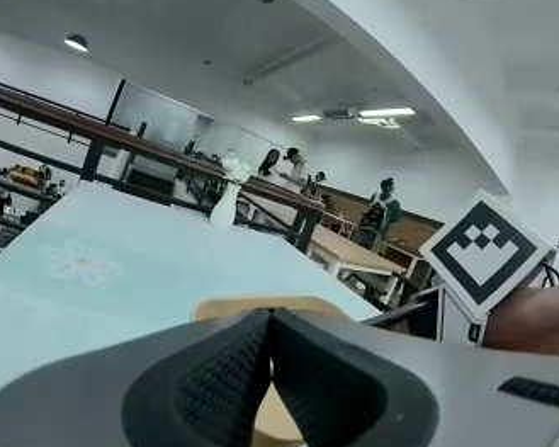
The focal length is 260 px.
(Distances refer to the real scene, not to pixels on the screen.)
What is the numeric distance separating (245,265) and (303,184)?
3.348m

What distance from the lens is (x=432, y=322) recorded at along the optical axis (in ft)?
0.585

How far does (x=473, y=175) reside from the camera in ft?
12.838

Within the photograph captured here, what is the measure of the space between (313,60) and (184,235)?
4624mm

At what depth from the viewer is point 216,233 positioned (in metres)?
1.016

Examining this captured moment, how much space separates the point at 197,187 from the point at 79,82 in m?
4.238

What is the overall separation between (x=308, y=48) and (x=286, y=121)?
298.9cm

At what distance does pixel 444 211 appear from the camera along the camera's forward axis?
426.3cm

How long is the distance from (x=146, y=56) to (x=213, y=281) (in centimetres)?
660.3

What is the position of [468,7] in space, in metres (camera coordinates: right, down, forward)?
(1.988, -2.104, 1.755)

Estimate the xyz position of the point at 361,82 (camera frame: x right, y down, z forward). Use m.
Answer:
(1.595, -2.645, 4.356)

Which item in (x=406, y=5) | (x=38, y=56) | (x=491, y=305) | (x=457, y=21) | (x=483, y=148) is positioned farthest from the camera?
(x=38, y=56)

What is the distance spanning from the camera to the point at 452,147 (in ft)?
13.930

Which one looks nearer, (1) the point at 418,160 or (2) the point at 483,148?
(2) the point at 483,148

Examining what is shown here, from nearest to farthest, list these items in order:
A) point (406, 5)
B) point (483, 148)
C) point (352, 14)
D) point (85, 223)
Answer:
point (85, 223), point (352, 14), point (406, 5), point (483, 148)

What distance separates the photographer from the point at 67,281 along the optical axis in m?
0.362

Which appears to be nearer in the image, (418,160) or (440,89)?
(440,89)

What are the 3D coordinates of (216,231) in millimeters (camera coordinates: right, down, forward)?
(-257, 38, 1044)

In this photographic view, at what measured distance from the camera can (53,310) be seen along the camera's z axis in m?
0.292

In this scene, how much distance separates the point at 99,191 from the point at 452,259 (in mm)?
1086

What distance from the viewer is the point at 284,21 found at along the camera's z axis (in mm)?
3365

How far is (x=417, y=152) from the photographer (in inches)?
190.50

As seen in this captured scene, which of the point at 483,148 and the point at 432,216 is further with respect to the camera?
the point at 432,216
